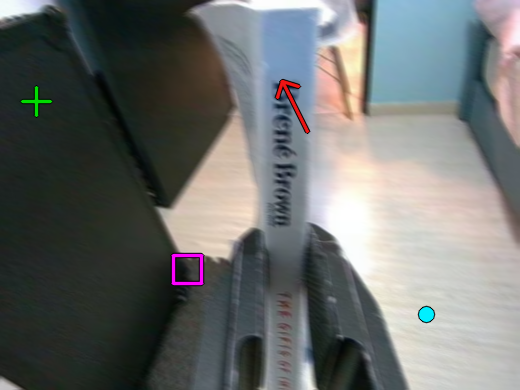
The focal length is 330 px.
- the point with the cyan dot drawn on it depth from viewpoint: 88.0 centimeters.
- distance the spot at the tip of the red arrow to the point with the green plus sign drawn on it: 61.5 centimeters.
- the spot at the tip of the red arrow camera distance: 6.6 centimeters.
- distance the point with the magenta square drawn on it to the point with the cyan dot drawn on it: 68.9 centimeters.
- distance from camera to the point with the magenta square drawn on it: 104.0 centimeters.
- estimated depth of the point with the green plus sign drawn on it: 53.7 centimeters.
